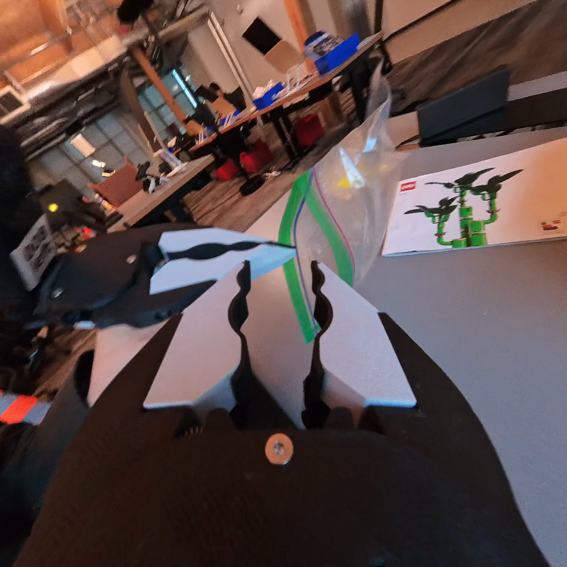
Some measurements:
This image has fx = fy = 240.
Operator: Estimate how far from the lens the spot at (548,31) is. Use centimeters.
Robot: Depth: 206.9 cm.
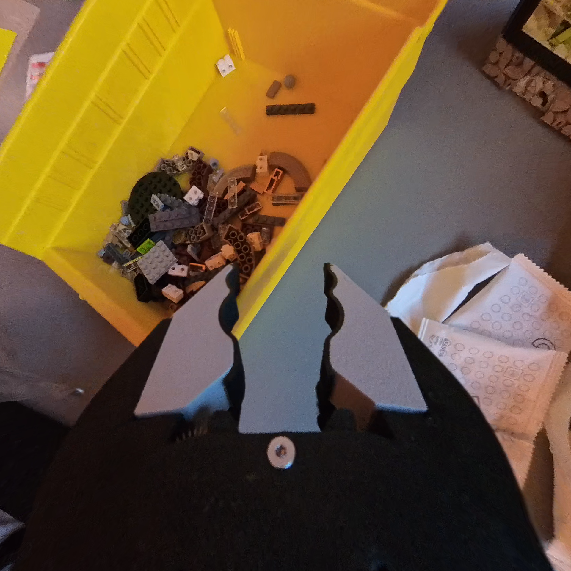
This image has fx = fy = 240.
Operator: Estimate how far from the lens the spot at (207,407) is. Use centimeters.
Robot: Depth: 6.6 cm.
